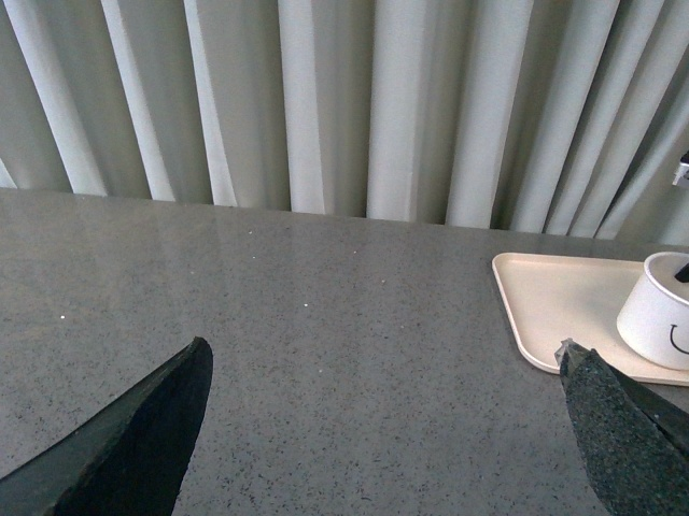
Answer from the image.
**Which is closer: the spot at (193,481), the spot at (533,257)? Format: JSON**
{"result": "spot at (193,481)"}

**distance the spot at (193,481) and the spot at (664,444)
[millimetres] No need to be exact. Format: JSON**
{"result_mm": 323}

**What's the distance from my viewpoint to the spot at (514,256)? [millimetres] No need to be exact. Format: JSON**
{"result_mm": 596}

